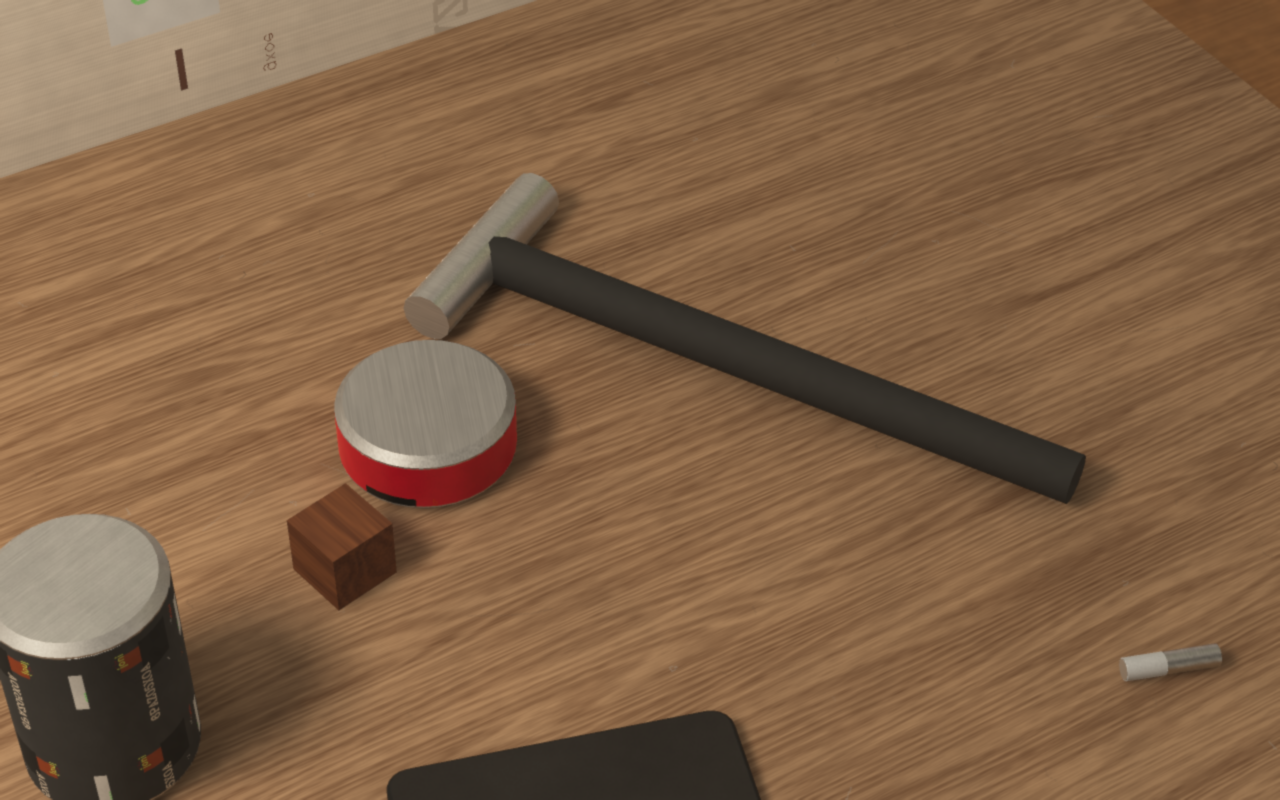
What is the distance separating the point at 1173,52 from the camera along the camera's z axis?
133.6 centimetres

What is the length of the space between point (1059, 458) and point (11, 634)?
0.48m

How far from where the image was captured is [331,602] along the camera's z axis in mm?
1032

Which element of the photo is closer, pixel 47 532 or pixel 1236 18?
pixel 47 532

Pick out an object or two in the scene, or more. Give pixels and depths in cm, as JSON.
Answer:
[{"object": "battery", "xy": [1170, 662], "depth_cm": 100.5}, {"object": "hammer", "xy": [720, 345], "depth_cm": 112.4}]

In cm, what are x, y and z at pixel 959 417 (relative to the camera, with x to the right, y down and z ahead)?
(15.1, 0.8, 108.7)

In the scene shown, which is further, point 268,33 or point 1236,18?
point 1236,18

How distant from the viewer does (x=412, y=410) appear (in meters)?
1.07

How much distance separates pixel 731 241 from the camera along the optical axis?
121.2 centimetres

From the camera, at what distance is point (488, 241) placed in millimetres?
1170

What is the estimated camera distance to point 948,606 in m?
1.04

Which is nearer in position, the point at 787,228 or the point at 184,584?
the point at 184,584

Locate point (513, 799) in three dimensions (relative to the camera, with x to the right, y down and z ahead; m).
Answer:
(-0.052, 0.165, 0.950)

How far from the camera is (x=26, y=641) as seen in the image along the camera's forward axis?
2.875ft

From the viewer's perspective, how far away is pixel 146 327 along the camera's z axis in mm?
1158

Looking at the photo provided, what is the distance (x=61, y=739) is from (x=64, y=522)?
0.09 metres

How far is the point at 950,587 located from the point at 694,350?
0.18m

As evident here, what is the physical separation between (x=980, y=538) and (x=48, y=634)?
429mm
